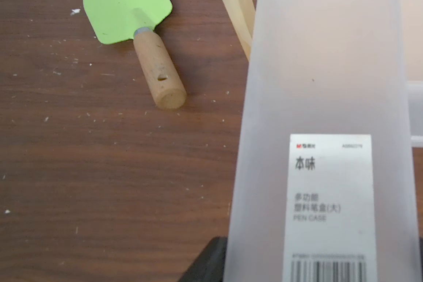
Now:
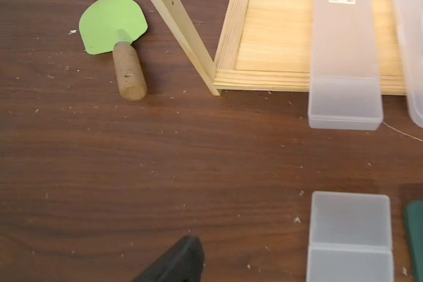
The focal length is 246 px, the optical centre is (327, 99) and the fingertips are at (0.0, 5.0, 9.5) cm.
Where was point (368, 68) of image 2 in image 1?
out of view
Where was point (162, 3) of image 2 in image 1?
out of view
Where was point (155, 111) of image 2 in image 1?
[195, 119]
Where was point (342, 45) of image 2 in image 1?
out of view
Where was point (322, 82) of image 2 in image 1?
[417, 90]
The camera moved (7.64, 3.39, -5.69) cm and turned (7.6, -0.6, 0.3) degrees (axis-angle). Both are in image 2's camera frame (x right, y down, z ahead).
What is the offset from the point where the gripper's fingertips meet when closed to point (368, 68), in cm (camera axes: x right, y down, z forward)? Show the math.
Match in image 1: out of view, so can't triangulate
Depth by eye: about 25.9 cm
Right of the camera: about 4.3 cm
Down from the camera: about -3.1 cm
From the fingertips = (right, down, depth) - fingertips = (4.3, -3.1, 25.9) - (0.0, 5.0, 9.5) = (4.3, -8.1, 16.4) cm
Between the fingers? no
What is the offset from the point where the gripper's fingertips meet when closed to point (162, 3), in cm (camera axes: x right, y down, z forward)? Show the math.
Match in image 1: out of view, so can't triangulate
Depth by eye: about 18.2 cm
Right of the camera: about -12.3 cm
Down from the camera: about -6.7 cm
From the fingertips = (right, down, depth) - fingertips = (-12.3, -6.7, 18.2) - (0.0, 5.0, 9.5) = (-12.3, -11.7, 8.7) cm
Between the fingers? no
